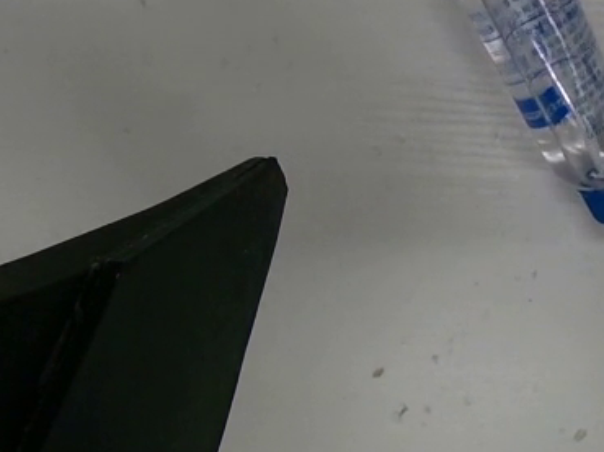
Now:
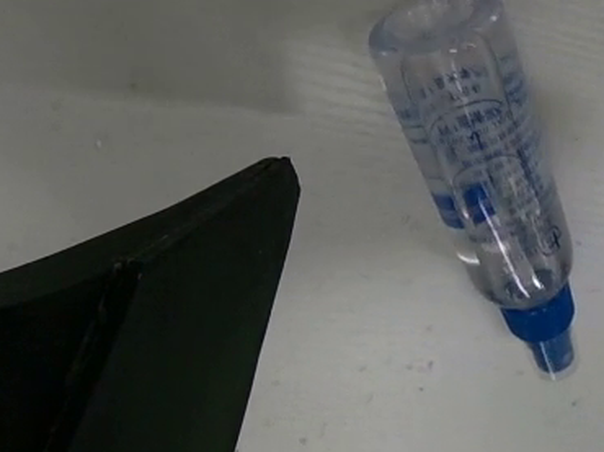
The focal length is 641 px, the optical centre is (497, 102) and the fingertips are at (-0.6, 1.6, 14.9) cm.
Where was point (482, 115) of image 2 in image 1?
[543, 27]
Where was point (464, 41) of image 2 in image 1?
out of view
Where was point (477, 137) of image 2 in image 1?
[543, 47]
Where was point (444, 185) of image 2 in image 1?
[524, 89]
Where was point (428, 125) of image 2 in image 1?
[503, 38]
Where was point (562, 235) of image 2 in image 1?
out of view
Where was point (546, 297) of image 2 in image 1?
out of view
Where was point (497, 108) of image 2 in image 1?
[555, 20]
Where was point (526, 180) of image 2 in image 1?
[587, 72]
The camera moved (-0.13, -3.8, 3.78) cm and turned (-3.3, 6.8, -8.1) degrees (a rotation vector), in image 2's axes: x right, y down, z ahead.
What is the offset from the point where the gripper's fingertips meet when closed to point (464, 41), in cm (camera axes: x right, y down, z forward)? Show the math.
Same point in image 1: out of view, so can't triangulate
Estimated depth ≈ 13.5 cm
Right of the camera = (x - centre x) × depth / focal length = (464 - 497) × 13.5 / 641 = -0.7 cm
Down from the camera = (y - centre y) × depth / focal length = (41 - 102) × 13.5 / 641 = -1.3 cm
From the fingertips = (right, down, depth) - fingertips = (-0.7, -1.3, 13.5) - (-0.6, 1.6, 14.9) = (-0.1, -2.9, -1.4) cm
Between the fingers? no
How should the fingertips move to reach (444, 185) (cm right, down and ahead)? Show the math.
Same point in image 1: (524, 89)
Lens distortion: small
With the camera's turn undone = (524, 89) rotated by (3.3, -6.8, 8.1) degrees = (452, 51)
Shift in y = 51 - 185 = -134 px
Pixels from centre = 51 - 102 = -51 px
Depth = (focal length × move down - pixels from centre × move ahead) / shift = (641 × (-3.8) - (-51) × 3.78) / (-134) = (-2435.8 - (-192.78)) / (-134) = -2243.02 / (-134) = 16.7 cm
Right of the camera = (x - centre x) × depth / focal length = (444 - 497) × 16.7 / 641 = -1.4 cm
Down from the camera = (y - centre y) × depth / focal length = (185 - 102) × 16.7 / 641 = 2.2 cm
From the fingertips = (right, down, depth) - fingertips = (-1.4, 2.2, 16.7) - (-0.6, 1.6, 14.9) = (-0.8, 0.6, 1.8) cm
Between the fingers? maybe
